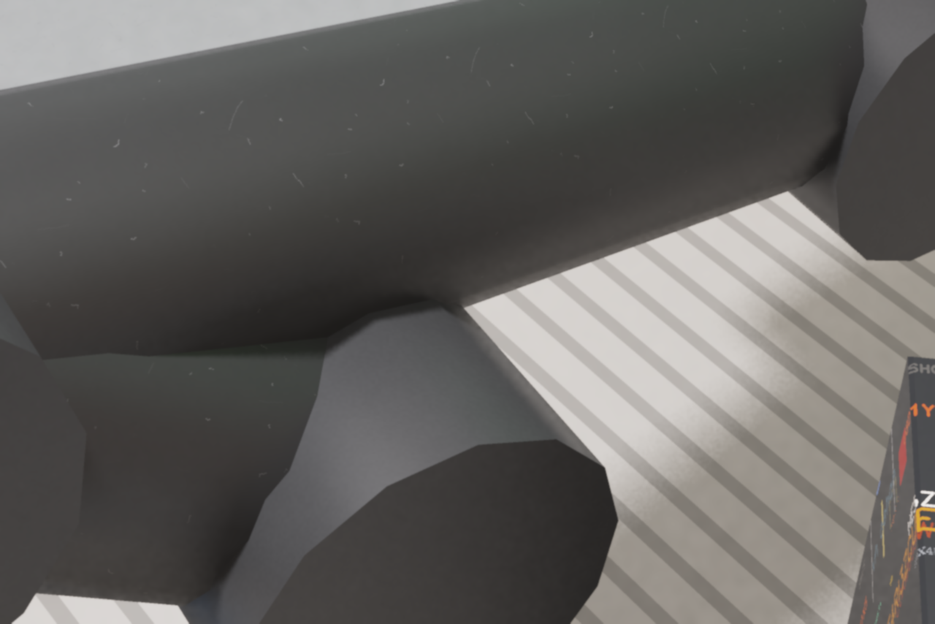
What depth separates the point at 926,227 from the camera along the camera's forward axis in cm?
46.6

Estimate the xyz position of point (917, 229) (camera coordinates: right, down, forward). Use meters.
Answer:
(0.111, -0.020, 0.464)

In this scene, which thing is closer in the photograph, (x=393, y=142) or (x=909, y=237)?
(x=393, y=142)

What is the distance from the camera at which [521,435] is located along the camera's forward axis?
316mm

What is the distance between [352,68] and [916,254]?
196mm

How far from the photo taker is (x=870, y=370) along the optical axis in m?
0.638

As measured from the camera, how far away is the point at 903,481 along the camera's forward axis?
317 millimetres

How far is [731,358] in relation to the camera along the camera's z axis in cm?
64.2

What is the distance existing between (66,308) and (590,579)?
0.402 feet

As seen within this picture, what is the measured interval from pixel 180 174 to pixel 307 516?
0.059 meters

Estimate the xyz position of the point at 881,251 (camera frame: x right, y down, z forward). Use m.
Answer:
(0.102, -0.015, 0.462)

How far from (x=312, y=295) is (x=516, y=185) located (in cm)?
5.2

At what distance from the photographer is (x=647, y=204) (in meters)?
0.381

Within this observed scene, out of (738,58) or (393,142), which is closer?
(393,142)

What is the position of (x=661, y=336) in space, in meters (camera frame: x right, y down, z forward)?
(0.067, 0.008, 0.650)

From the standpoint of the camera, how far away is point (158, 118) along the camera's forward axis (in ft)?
0.979

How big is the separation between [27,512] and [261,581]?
5.5 centimetres

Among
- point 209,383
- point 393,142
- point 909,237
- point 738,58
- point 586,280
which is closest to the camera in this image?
point 209,383

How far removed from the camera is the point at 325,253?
0.314 m

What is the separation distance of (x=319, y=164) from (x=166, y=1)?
1791 millimetres

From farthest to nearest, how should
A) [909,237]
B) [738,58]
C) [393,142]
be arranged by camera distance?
[909,237], [738,58], [393,142]

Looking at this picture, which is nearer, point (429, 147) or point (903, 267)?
point (429, 147)

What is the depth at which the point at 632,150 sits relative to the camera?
369 millimetres
